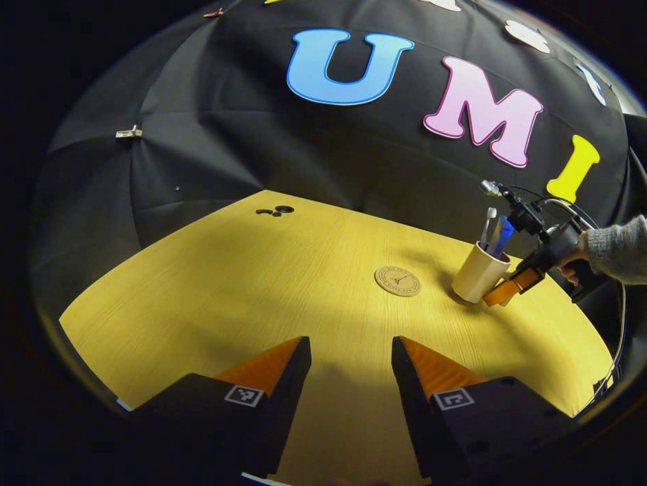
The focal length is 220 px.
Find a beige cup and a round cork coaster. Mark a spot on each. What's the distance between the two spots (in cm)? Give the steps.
Beige cup: pixel (477, 274), depth ~ 36.0 cm
Round cork coaster: pixel (398, 280), depth ~ 41.2 cm
Gap in the image plane ~ 14.4 cm
Depth gap = 41.2 - 36.0 = 5.2 cm
Straight-line distance = sqrt(gap in the image plane**2 + depth gap**2) = sqrt(14.4**2 + 5.2**2) = 15.3 cm
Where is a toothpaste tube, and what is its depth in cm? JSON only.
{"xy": [504, 238], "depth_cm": 33.8}
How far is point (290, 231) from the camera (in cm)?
47.7
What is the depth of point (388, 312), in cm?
32.8
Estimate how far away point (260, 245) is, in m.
0.396
